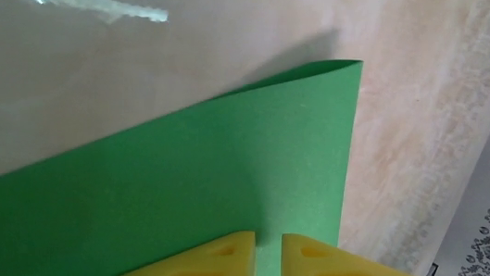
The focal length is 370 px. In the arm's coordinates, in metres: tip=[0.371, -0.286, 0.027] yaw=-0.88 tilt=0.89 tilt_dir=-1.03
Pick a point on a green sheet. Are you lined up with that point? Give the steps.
Green sheet: pixel (252, 157)
Spot straight below the gripper: (265, 247)
Error right in the picture ≈ -0.001 m
Error up in the picture ≈ 0.030 m
Picture right, in the arm's axes = (cos(yaw), sin(yaw)) = (cos(-0.88), sin(-0.88)) = (0.637, -0.771)
Picture up, in the arm's axes = (-sin(yaw), cos(yaw)) = (0.771, 0.637)
Move = error right × picture right + error up × picture up = -0.001 × (0.637, -0.771) + 0.030 × (0.771, 0.637) = (0.022, 0.020) m
Target = tip + move = (0.371, -0.286) + (0.022, 0.020) = (0.393, -0.266) m
Distance to move = √(0.022² + 0.020²) = 0.030 m
Lined up (within 0.02 m)? 0.030 ≥ 0.02, so no
